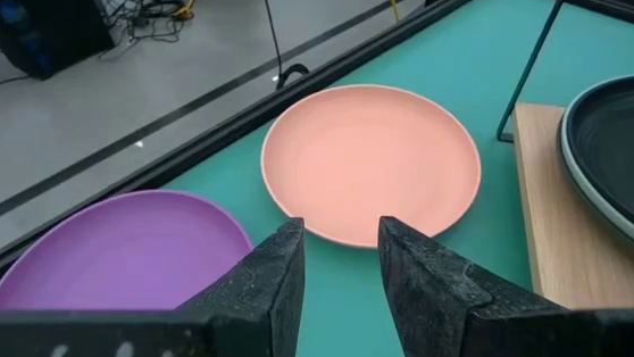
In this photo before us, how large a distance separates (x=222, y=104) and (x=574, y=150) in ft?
5.416

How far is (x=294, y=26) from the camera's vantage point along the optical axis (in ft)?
7.009

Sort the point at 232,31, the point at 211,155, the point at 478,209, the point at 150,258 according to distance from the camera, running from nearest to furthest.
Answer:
the point at 150,258 < the point at 478,209 < the point at 211,155 < the point at 232,31

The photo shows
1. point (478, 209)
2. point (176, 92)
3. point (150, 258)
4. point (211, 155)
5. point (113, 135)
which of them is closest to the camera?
point (150, 258)

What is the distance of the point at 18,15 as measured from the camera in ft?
5.546

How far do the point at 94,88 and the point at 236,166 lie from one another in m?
1.884

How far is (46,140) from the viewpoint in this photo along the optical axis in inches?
63.43

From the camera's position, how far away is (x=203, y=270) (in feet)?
0.927

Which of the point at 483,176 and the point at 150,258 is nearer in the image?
the point at 150,258

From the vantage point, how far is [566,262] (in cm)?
24.1

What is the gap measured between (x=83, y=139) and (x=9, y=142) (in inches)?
13.37

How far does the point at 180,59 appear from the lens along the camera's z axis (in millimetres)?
1981

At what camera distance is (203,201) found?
12.00 inches

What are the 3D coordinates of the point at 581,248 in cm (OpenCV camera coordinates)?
(17.6, 4.7, 24.7)

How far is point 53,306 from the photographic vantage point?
0.841ft

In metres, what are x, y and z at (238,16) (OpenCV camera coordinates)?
(-0.493, -1.007, 2.258)

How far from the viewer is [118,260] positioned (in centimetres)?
28.5

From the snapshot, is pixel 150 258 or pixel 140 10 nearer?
pixel 150 258

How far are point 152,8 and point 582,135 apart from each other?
8.580 ft

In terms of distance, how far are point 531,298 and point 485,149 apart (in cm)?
33.8

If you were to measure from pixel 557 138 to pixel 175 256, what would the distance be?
1.004 feet

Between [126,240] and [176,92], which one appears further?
[176,92]

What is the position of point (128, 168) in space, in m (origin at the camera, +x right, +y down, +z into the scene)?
(-0.775, -0.040, 1.494)
